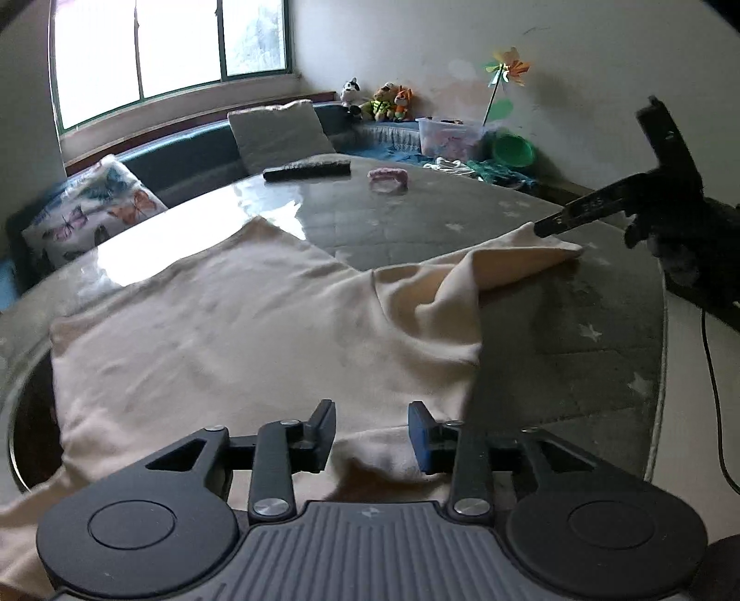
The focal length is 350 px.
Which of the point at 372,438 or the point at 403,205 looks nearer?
the point at 372,438

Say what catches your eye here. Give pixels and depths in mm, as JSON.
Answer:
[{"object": "round quilted table", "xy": [578, 333], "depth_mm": 235}, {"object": "cream long-sleeved shirt", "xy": [241, 314], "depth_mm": 259}]

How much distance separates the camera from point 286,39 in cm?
216.3

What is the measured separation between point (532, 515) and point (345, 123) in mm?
2497

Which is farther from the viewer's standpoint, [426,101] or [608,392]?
[426,101]

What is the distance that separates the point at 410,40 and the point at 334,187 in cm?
200.1

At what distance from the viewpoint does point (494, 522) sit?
2.26 inches

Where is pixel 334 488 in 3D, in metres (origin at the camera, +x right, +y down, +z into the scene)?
(-0.017, 0.074, 0.143)

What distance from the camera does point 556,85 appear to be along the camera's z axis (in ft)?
4.125

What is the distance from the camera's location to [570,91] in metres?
1.227

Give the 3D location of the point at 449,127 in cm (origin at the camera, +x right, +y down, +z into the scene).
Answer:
(42.0, -108.1, 162.8)

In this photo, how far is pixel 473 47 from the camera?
1.432 meters

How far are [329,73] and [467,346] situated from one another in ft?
9.406

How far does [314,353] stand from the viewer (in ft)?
0.730

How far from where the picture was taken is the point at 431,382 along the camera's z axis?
19.5 centimetres

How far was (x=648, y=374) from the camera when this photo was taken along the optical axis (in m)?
0.196

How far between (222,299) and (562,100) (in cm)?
187.8

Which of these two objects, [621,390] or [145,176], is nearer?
[621,390]
